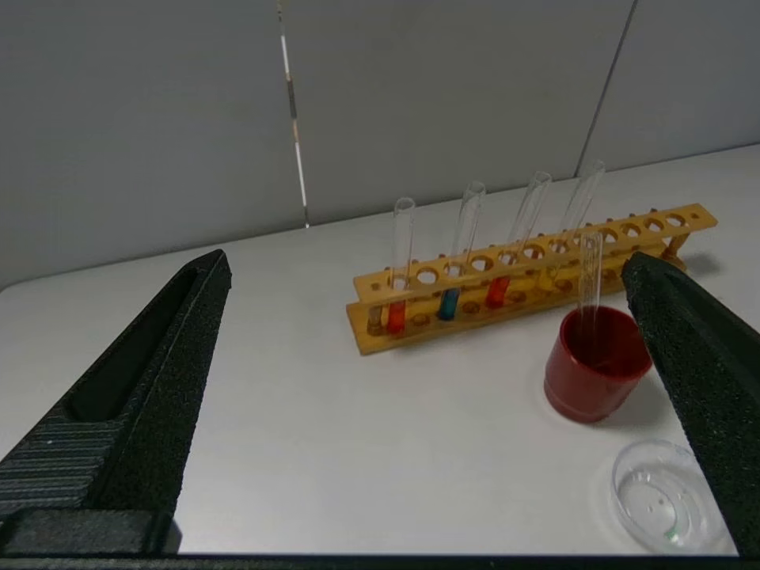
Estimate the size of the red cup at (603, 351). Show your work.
Physical size ≈ 10.8 cm
Endpoints: (578, 421), (618, 311)
Apparent size = √((618 − 578)² + (421 − 311)²) = 117 px
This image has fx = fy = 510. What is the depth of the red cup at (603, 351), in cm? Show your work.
Distance = focal length × physical size / apparent size = 510 × 10.8 / 117 = 47.1 cm
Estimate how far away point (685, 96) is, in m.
0.72
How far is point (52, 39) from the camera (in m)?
0.44
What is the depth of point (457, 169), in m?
0.70
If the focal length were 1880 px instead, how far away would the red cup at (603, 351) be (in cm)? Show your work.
Distance = focal length × physical size / apparent size = 1880 × 10.8 / 117 = 173.5 cm
